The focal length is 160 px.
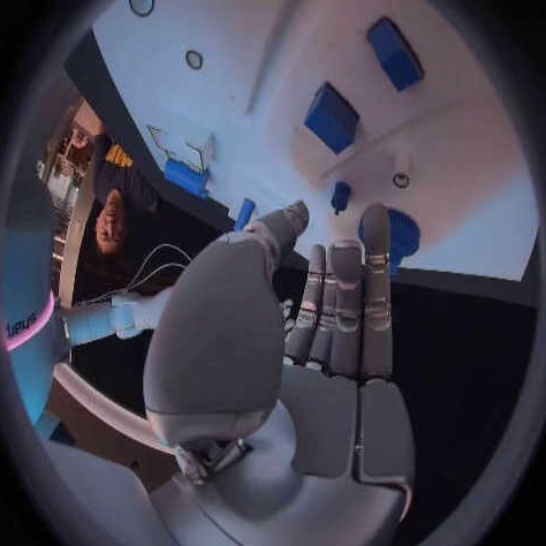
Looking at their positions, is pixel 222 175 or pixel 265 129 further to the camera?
pixel 222 175

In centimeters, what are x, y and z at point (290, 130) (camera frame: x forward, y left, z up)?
(8.4, -1.1, 7.4)

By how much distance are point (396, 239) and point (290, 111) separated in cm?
11.3

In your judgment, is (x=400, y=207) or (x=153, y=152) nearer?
(x=400, y=207)

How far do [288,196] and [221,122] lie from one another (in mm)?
88

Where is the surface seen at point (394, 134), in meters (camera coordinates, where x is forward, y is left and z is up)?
(0.051, -0.061, 0.056)

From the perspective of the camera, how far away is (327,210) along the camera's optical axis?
0.145 m

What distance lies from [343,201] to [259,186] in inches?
3.84

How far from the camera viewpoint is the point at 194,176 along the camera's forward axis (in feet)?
0.570

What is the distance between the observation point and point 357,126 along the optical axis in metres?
0.057

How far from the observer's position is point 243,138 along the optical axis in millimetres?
109

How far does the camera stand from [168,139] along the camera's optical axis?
4.38 inches

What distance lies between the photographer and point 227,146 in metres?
0.126

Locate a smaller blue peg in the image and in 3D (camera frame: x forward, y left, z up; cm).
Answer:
[341,196], at (10.6, -5.2, 4.7)

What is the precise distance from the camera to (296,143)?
9.2 cm

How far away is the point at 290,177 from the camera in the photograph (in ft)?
0.425

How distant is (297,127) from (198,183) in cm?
15.2

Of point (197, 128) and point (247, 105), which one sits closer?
point (247, 105)
